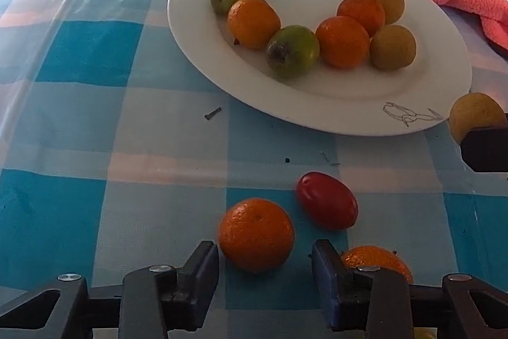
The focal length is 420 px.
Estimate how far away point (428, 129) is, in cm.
23.5
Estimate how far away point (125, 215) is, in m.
0.176
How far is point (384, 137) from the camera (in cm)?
22.5
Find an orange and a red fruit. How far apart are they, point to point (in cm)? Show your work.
Orange: at (257, 235), depth ≈ 15.0 cm
Red fruit: at (326, 201), depth ≈ 18.0 cm
Gap in the image plane ≈ 3.1 cm
Depth gap = 18.0 - 15.0 = 3.0 cm
Distance = sqrt(gap in the image plane^2 + depth gap^2) = sqrt(3.1^2 + 3.0^2) = 4.3 cm
